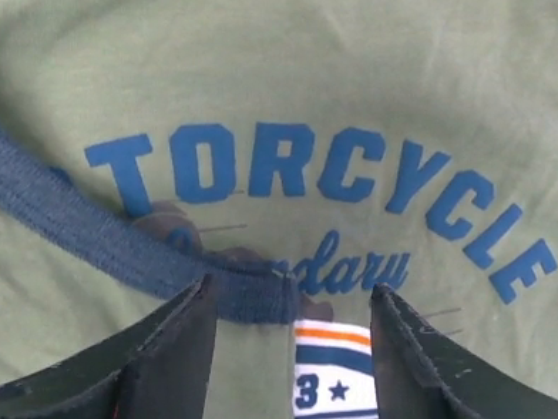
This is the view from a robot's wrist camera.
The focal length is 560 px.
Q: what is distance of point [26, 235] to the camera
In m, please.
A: That's 0.177 m.
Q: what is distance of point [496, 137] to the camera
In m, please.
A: That's 0.210 m.
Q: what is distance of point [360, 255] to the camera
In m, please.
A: That's 0.204 m.
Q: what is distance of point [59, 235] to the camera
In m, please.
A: That's 0.178 m.
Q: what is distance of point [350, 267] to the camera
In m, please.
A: That's 0.204 m.
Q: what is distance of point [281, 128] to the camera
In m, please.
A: That's 0.190 m.
